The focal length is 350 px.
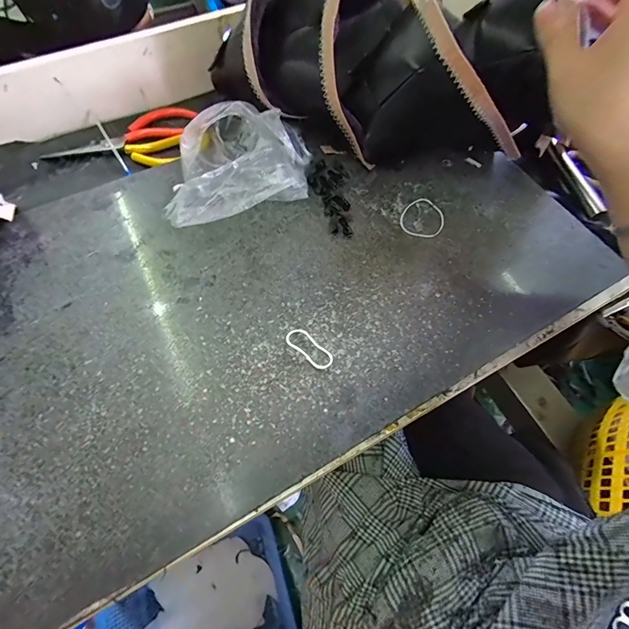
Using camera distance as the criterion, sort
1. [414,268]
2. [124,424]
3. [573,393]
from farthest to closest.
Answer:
[573,393], [414,268], [124,424]

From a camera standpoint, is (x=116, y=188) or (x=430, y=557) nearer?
(x=430, y=557)

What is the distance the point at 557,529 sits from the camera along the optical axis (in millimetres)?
391

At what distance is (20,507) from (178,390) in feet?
0.47

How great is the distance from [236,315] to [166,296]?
0.251ft

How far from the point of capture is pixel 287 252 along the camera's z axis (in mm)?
391

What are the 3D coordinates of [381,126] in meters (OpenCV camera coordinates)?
(0.079, -0.222, 0.417)

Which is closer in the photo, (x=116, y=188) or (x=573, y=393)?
(x=116, y=188)

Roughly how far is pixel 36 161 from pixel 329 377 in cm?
47.7

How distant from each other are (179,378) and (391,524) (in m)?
0.29

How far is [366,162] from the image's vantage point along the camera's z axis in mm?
442

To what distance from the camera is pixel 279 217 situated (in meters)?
0.41

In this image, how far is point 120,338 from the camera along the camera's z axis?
34.1cm

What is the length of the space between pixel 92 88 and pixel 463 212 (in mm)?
504

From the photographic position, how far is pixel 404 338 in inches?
13.74

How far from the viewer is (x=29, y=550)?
266mm

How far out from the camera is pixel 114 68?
0.47m

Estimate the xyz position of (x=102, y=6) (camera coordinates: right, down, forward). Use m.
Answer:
(-0.556, -0.810, 0.931)

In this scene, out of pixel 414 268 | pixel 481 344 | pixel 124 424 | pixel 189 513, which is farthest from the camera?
pixel 414 268

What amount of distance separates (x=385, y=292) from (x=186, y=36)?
0.45 meters

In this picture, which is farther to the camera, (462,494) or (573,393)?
(573,393)

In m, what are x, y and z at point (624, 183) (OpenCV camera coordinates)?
(0.252, -0.106, 0.287)

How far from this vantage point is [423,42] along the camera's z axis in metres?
0.35
